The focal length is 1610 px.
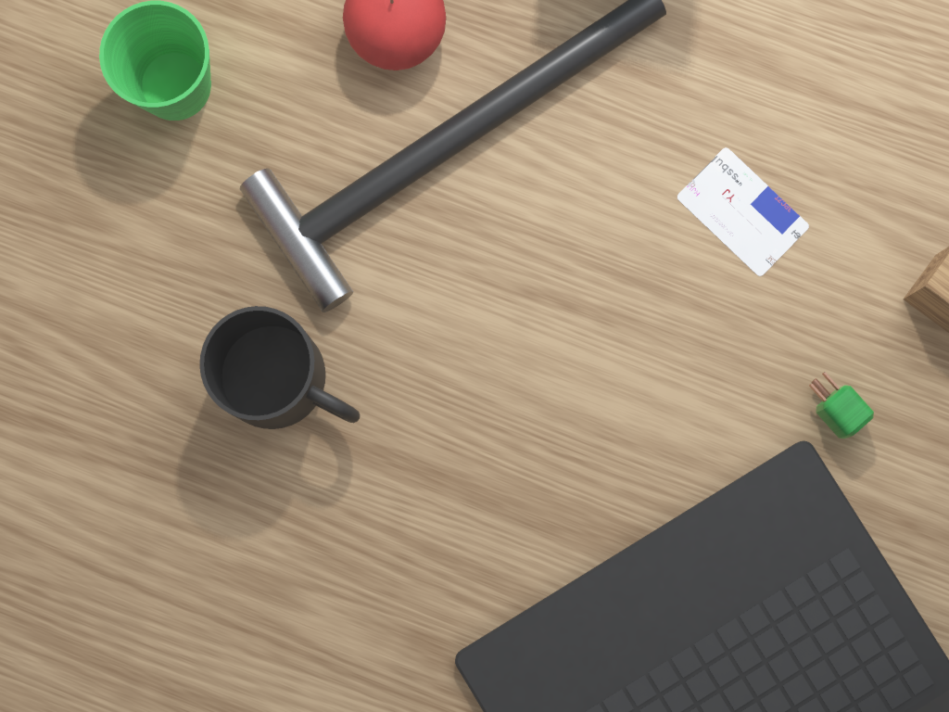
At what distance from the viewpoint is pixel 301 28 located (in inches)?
47.45

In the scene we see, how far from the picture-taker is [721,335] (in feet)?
3.860

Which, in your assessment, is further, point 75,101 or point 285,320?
point 75,101

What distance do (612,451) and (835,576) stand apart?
181 mm

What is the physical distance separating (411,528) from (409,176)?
255 millimetres

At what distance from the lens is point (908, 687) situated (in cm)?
113.4

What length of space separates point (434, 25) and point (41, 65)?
30.0cm

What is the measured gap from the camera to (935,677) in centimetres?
113.5

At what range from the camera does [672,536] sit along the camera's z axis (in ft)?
3.764

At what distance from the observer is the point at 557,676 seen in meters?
1.136

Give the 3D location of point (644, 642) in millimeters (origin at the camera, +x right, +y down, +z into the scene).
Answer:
(120, 203, 1138)

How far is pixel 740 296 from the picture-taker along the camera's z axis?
46.46 inches

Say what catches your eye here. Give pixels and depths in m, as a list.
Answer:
- cup (158,59): 1.198 m
- hammer (427,153): 1.168 m

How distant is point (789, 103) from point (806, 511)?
0.303 m

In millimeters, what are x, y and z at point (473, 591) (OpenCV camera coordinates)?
(-1, 169, 1155)

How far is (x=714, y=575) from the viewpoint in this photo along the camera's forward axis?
1.144 m
